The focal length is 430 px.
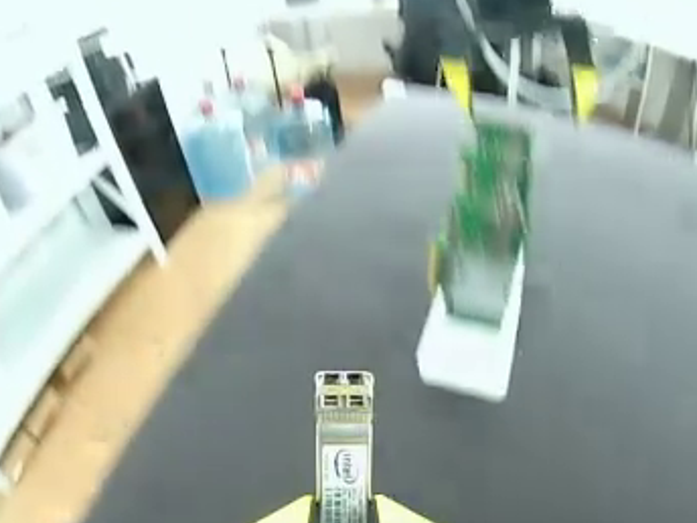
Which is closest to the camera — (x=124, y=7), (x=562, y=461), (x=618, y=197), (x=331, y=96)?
(x=562, y=461)

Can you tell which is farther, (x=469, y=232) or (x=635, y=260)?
(x=635, y=260)

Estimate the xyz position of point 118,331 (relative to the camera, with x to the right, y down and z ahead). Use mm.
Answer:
(-878, 236, 1445)

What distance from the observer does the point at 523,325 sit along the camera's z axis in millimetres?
386

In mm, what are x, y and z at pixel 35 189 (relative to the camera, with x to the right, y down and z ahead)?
(-988, -281, 1089)

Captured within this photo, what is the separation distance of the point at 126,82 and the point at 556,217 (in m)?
1.742

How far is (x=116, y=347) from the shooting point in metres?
1.390

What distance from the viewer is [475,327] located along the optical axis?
1.124ft

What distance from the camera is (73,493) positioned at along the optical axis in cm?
97.1

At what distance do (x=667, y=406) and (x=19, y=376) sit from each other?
1.641 meters

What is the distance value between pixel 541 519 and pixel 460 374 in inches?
5.63

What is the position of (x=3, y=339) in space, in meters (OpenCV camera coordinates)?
(-1.324, 0.227, 1.221)

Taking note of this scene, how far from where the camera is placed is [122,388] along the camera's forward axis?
125.4cm

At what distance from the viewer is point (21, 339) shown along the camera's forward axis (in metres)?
1.223

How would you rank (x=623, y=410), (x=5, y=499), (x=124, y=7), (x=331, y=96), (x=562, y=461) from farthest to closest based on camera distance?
(x=331, y=96), (x=124, y=7), (x=5, y=499), (x=623, y=410), (x=562, y=461)

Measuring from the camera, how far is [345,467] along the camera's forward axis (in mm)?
97

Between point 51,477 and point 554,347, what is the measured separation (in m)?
1.462

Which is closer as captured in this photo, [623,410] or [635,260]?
[623,410]

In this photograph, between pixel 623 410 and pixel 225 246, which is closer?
pixel 623 410

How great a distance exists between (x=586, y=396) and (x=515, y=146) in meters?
0.235

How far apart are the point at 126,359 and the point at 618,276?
1.469m

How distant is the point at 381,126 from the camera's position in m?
0.730

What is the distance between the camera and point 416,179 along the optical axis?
589 mm
